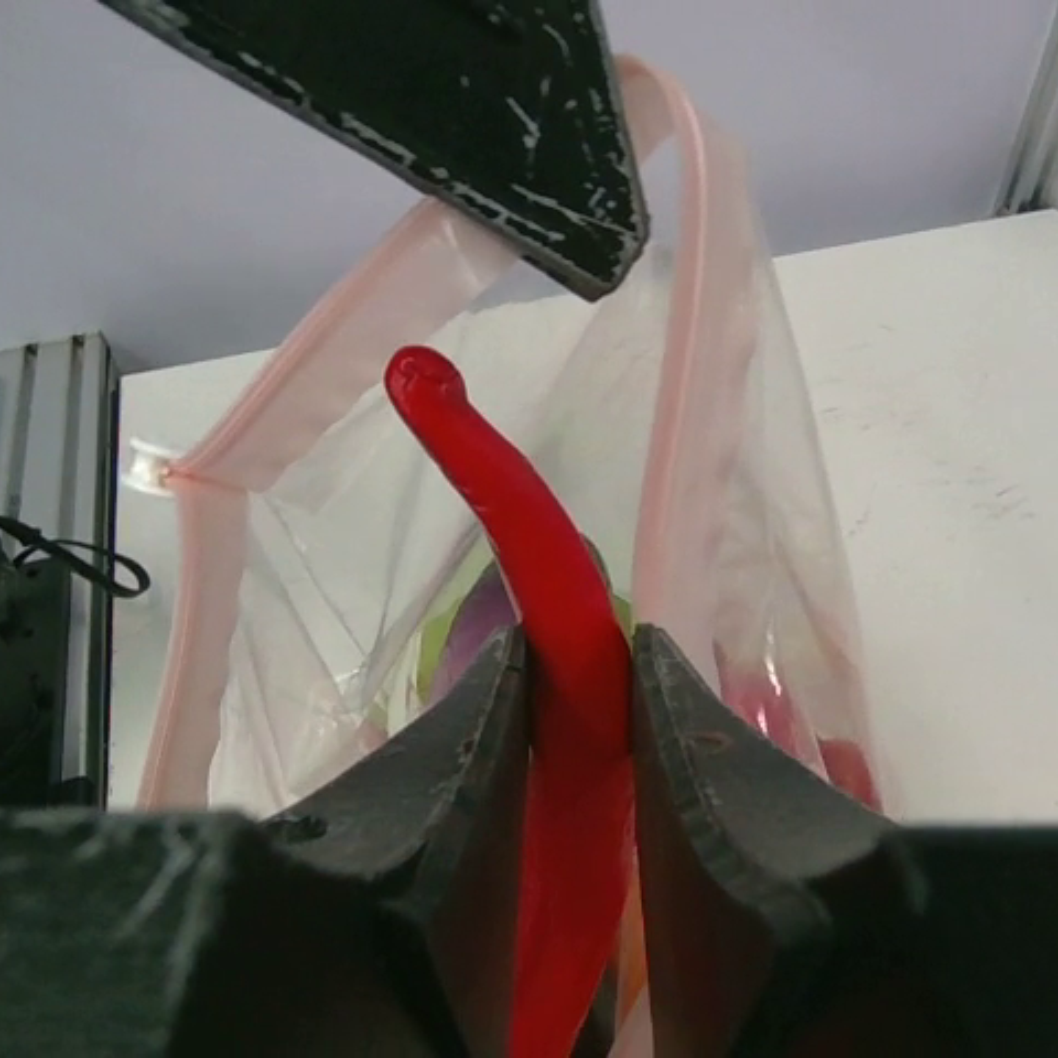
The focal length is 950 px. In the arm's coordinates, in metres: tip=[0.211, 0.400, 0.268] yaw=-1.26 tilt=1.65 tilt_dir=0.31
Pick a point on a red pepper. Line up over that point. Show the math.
Red pepper: at (494, 477)
Spot straight below the gripper: (570, 634)
Error right in the image ~ -0.010 m
Error up in the image ~ 0.008 m
Image right, in the arm's axes = (cos(yaw), sin(yaw)) = (cos(-1.26), sin(-1.26)) = (0.306, -0.952)
Image up, in the arm's axes = (-sin(yaw), cos(yaw)) = (0.952, 0.306)
Move = error right * image right + error up * image up = -0.010 * (0.306, -0.952) + 0.008 * (0.952, 0.306) = (0.005, 0.012) m
Goal = tip + move = (0.211, 0.400) + (0.005, 0.012) = (0.216, 0.412) m
Length of the move = sqrt(0.005**2 + 0.012**2) = 0.013 m
Lined up before the move (within 0.02 m)? 0.013 < 0.02, so yes
